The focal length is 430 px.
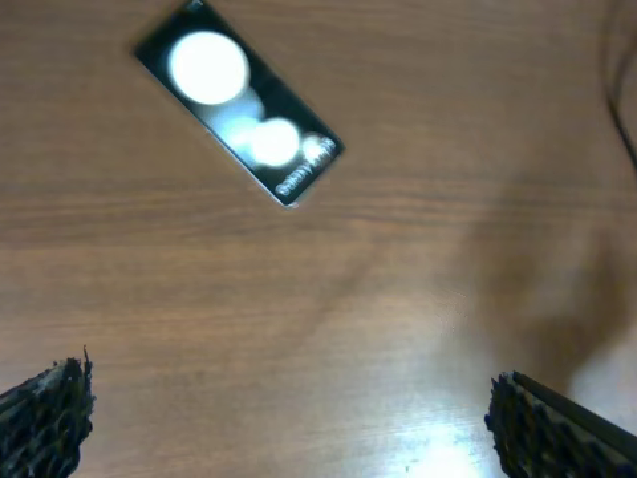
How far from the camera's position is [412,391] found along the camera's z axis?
0.36m

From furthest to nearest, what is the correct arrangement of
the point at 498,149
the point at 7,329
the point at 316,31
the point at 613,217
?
the point at 613,217 → the point at 498,149 → the point at 316,31 → the point at 7,329

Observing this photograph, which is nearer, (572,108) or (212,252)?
(212,252)

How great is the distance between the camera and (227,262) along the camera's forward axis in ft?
1.06

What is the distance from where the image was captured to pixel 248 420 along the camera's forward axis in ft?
1.05

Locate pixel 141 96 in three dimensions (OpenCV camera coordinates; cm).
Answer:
(-13.2, -10.6, 31.4)

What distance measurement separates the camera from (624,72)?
1.416 ft

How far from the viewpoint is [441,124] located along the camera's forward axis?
14.82 inches

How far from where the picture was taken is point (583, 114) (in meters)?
0.42

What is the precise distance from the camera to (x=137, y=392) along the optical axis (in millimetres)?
301

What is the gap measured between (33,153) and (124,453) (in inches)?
8.71

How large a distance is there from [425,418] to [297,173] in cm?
22.6

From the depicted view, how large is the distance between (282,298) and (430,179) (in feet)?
0.53

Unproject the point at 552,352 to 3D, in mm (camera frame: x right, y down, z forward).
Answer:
(209, 101, 392)

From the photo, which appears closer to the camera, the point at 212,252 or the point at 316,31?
the point at 212,252

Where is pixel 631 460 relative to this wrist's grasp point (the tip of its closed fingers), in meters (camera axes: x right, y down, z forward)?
(0.050, -0.002, -0.032)

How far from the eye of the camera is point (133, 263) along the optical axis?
30.6cm

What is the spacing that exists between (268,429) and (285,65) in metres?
0.28

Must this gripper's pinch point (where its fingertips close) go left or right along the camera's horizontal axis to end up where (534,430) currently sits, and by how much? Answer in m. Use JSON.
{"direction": "right", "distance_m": 0.047}

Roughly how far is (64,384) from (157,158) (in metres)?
0.25

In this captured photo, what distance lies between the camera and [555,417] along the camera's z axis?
0.08 m

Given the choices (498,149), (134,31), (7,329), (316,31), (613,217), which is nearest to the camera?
(7,329)

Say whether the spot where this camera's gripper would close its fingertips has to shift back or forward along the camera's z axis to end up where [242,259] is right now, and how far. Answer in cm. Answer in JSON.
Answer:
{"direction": "forward", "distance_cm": 23.1}

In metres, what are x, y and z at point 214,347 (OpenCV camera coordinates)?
(-0.078, 0.080, 0.317)

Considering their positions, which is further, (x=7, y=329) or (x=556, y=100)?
(x=556, y=100)

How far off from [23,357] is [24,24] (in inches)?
9.25

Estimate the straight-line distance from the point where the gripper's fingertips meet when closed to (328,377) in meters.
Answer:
0.25
